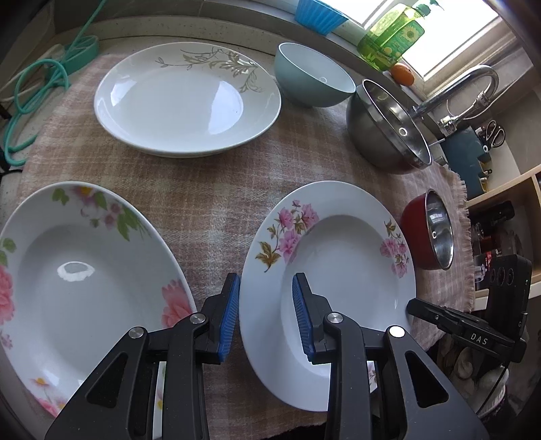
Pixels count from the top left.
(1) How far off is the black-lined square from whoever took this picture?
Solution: I don't see the black-lined square anywhere in the frame.
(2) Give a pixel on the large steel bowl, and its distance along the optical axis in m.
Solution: x=388, y=135, 0.180 m
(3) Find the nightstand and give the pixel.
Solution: I can't find the nightstand in this picture.
